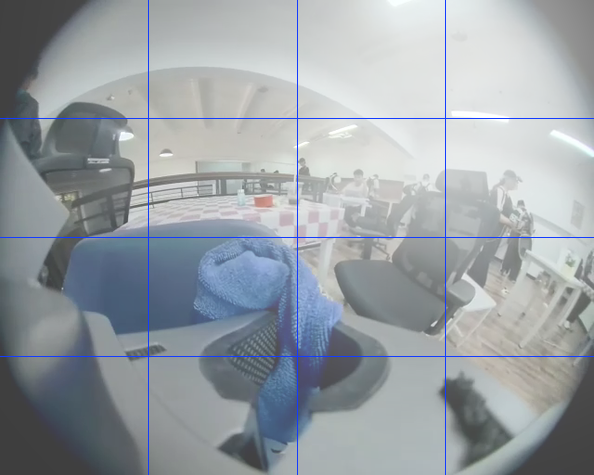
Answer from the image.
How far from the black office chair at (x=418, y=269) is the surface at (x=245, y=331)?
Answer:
38.5 inches
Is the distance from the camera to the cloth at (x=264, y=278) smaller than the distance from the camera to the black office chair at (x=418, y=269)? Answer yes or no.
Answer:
yes
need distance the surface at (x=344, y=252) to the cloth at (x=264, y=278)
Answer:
77.9 inches
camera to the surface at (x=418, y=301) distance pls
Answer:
19.4 inches
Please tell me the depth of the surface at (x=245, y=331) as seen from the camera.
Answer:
2.6 inches
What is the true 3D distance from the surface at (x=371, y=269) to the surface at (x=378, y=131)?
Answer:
117.7 inches
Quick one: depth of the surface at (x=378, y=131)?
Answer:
86.0 inches
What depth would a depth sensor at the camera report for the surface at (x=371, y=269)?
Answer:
29.0 inches
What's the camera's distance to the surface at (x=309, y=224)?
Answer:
24.5 inches
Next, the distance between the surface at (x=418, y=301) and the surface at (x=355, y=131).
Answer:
210.0 inches
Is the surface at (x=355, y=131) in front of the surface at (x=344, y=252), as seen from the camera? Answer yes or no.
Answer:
no
